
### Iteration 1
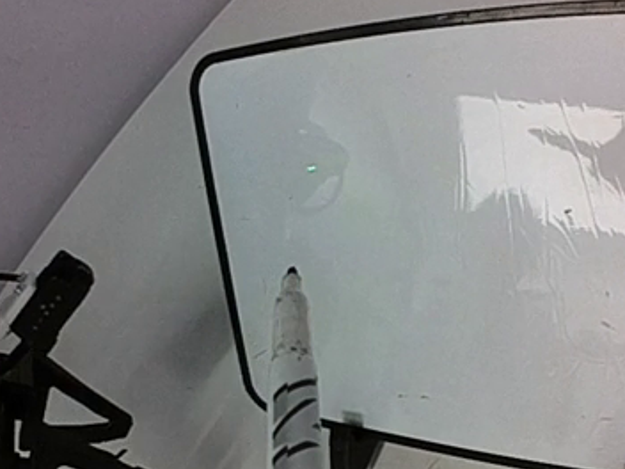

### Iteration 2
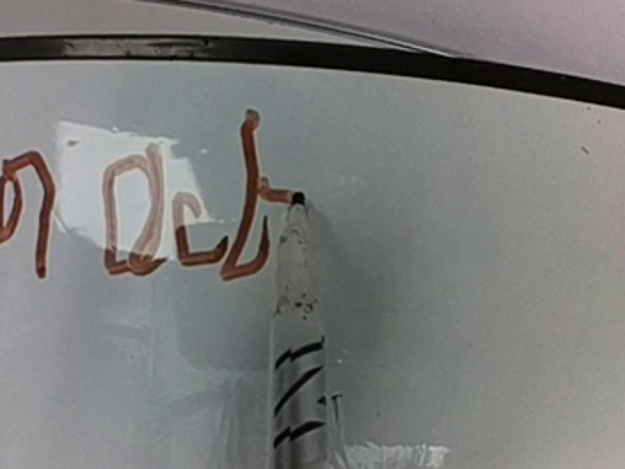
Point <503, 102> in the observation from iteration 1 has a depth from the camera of 0.232 metres.

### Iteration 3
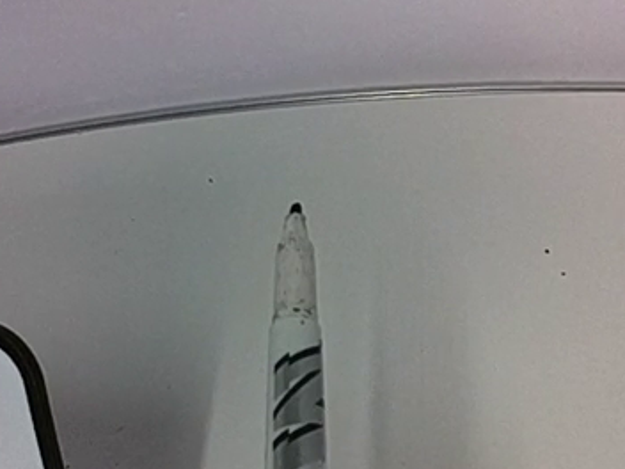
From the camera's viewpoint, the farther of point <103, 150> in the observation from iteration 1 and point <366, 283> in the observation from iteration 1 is point <103, 150> in the observation from iteration 1.

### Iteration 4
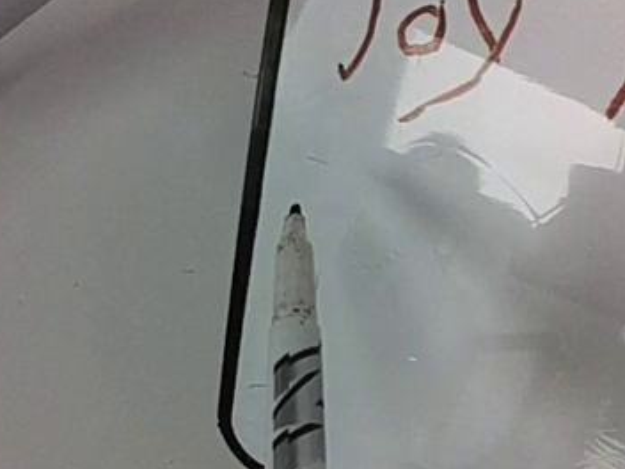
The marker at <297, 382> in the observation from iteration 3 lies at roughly 0.103 metres from the camera.
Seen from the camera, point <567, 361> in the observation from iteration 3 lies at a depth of 0.341 metres.
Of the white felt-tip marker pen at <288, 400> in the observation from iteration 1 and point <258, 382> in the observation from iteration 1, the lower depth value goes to the white felt-tip marker pen at <288, 400> in the observation from iteration 1.
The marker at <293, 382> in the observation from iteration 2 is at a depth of 0.102 metres.
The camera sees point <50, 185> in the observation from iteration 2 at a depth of 0.131 metres.
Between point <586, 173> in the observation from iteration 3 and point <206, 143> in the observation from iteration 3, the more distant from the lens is point <206, 143> in the observation from iteration 3.
